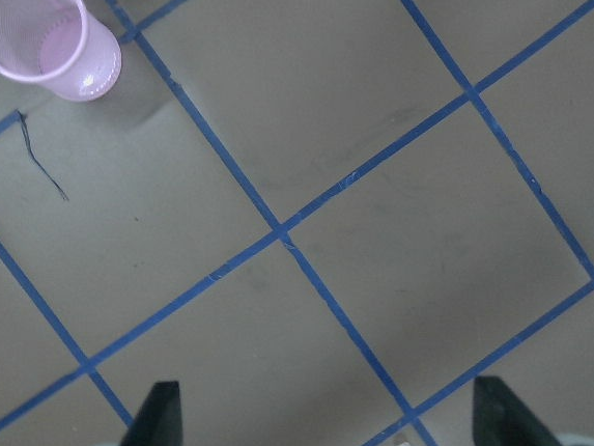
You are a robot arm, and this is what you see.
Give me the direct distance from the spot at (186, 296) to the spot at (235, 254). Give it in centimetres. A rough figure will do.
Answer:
They're about 7 centimetres apart.
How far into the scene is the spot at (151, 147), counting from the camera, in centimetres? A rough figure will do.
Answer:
Around 48 centimetres.
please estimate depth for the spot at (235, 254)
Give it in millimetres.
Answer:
Its depth is about 490 millimetres.
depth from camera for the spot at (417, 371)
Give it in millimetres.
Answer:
505 millimetres or so.
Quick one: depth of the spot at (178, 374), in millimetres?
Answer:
The depth is 495 millimetres.
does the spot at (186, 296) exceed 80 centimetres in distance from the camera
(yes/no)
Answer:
No
